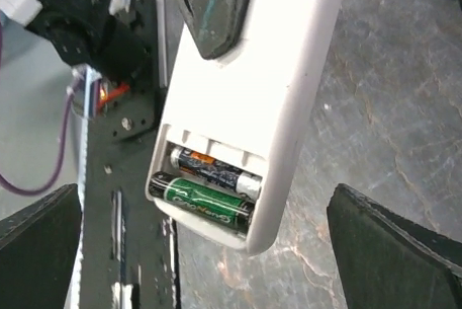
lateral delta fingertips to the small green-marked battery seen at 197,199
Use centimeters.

left: 0.2 cm

